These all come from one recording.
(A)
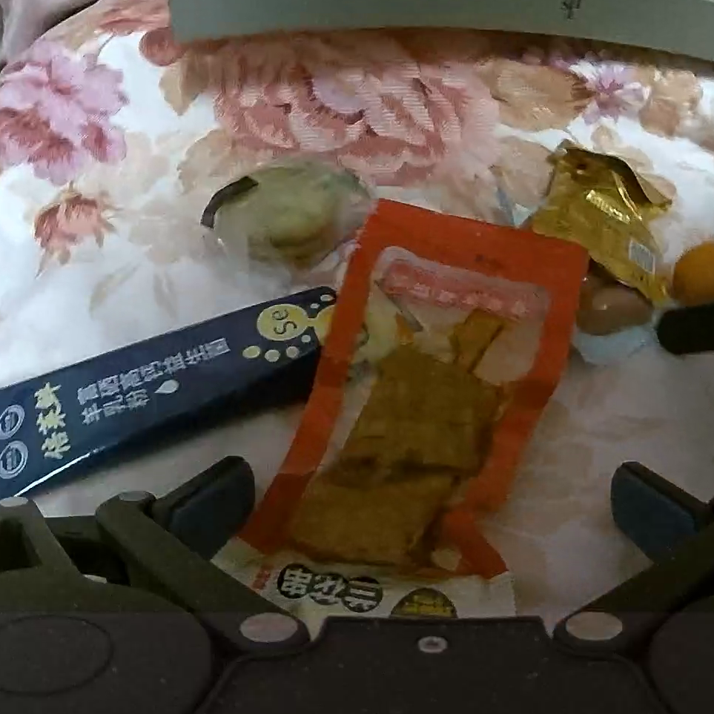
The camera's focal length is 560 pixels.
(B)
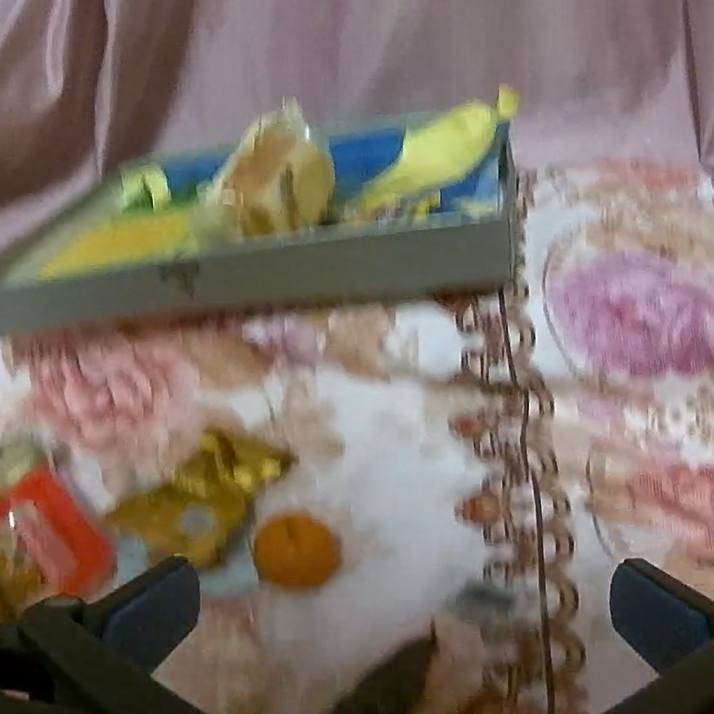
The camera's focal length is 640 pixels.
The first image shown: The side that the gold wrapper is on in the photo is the right.
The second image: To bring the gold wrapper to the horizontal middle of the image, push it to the right.
